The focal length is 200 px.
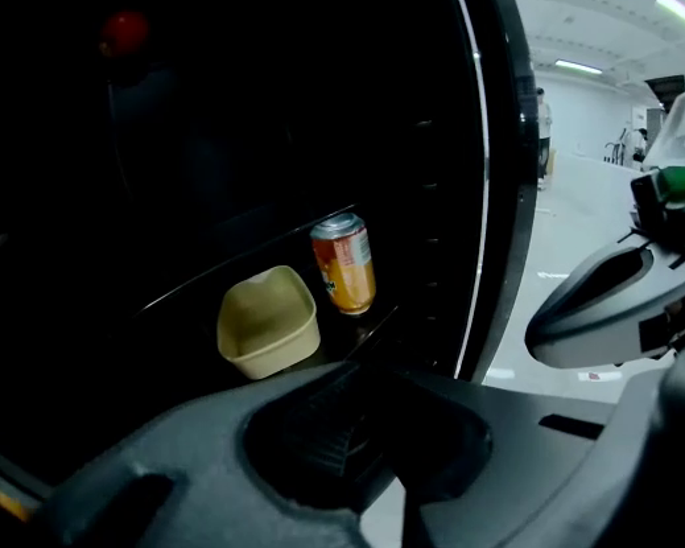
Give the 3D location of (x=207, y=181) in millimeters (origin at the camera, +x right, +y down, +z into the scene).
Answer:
(-201, -134, 251)

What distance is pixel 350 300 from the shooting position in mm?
234

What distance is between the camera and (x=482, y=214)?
0.177 metres

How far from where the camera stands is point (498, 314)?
23.4 centimetres

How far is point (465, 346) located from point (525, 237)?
215 millimetres

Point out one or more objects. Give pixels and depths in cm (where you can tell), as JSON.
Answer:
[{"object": "orange can", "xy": [342, 263], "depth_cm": 21.0}, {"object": "fridge", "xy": [201, 98]}]

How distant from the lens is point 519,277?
0.676ft

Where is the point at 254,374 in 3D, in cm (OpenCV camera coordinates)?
(-9.1, 10.2, 18.6)

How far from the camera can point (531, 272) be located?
2.823ft

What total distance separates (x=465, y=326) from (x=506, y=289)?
0.091m

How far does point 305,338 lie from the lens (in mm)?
209

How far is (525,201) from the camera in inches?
5.98

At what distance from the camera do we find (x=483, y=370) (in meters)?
0.317

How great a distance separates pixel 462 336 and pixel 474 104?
0.315 meters
